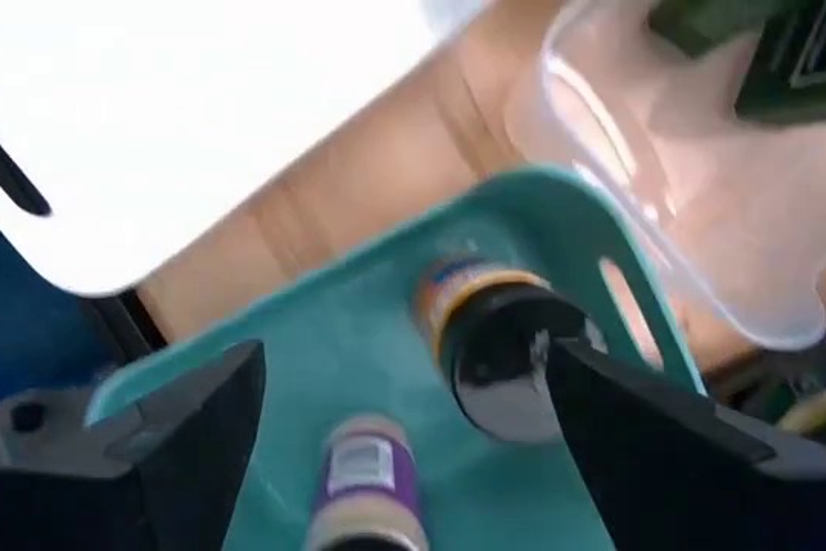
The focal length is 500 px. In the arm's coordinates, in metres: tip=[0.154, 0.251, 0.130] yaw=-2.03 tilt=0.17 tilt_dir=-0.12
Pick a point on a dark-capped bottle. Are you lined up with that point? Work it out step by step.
Dark-capped bottle: at (502, 351)
Where the gripper would land: (403, 257)
Gap right in the image ≈ 0.027 m
Gap up in the image ≈ -0.009 m
Image right, in the arm's axes = (cos(yaw), sin(yaw)) = (cos(-2.03), sin(-2.03)) = (-0.443, -0.896)
Image up, in the arm's axes = (-sin(yaw), cos(yaw)) = (0.896, -0.443)
Move = gap right × image right + gap up × image up = 0.027 × (-0.443, -0.896) + (-0.009) × (0.896, -0.443) = (-0.020, -0.020) m
New position = tip + move = (0.154, 0.251) + (-0.020, -0.020) = (0.134, 0.231) m
Length of the move = √((-0.020)² + (-0.020)²) = 0.028 m
Lined up (within 0.02 m)? 0.028 ≥ 0.02, so no
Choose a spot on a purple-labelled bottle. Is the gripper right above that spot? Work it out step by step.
Purple-labelled bottle: at (370, 478)
Where the gripper would land: (403, 257)
Gap right in the image ≈ -0.012 m
Gap up in the image ≈ -0.076 m
Image right, in the arm's axes = (cos(yaw), sin(yaw)) = (cos(-2.03), sin(-2.03)) = (-0.443, -0.896)
Image up, in the arm's axes = (-sin(yaw), cos(yaw)) = (0.896, -0.443)
Move = gap right × image right + gap up × image up = -0.012 × (-0.443, -0.896) + (-0.076) × (0.896, -0.443) = (-0.063, 0.044) m
New position = tip + move = (0.154, 0.251) + (-0.063, 0.044) = (0.091, 0.295) m
Length of the move = √((-0.063)² + 0.044²) = 0.077 m
Lined up (within 0.02 m)? 0.077 ≥ 0.02, so no
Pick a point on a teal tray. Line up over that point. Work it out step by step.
Teal tray: at (338, 352)
Where the gripper would land: (403, 257)
Gap right in the image ≈ -0.032 m
Gap up in the image ≈ -0.048 m
Image right, in the arm's axes = (cos(yaw), sin(yaw)) = (cos(-2.03), sin(-2.03)) = (-0.443, -0.896)
Image up, in the arm's axes = (-sin(yaw), cos(yaw)) = (0.896, -0.443)
Move = gap right × image right + gap up × image up = -0.032 × (-0.443, -0.896) + (-0.048) × (0.896, -0.443) = (-0.029, 0.050) m
New position = tip + move = (0.154, 0.251) + (-0.029, 0.050) = (0.125, 0.301) m
Length of the move = √((-0.029)² + 0.050²) = 0.058 m
Lined up already (within 0.02 m)? 0.058 ≥ 0.02, so no
